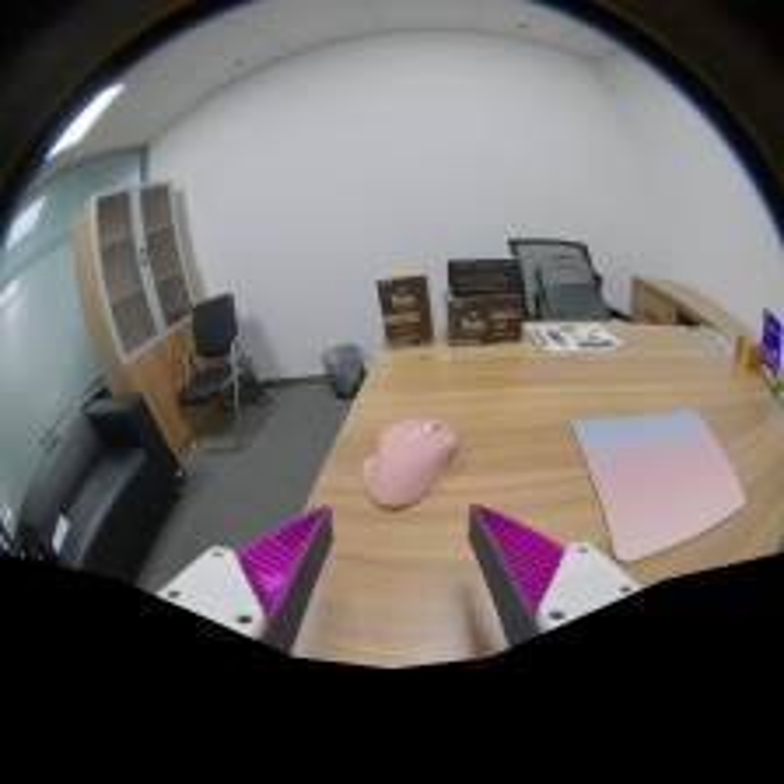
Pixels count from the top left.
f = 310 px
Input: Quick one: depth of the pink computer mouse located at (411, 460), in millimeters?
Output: 302 millimeters
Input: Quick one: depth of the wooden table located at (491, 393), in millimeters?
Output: 442 millimeters
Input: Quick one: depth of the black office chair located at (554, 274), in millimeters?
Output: 1113 millimeters
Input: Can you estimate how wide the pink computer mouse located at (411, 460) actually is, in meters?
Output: 0.073 meters
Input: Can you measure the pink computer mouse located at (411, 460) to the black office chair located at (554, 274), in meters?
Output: 1.199 meters
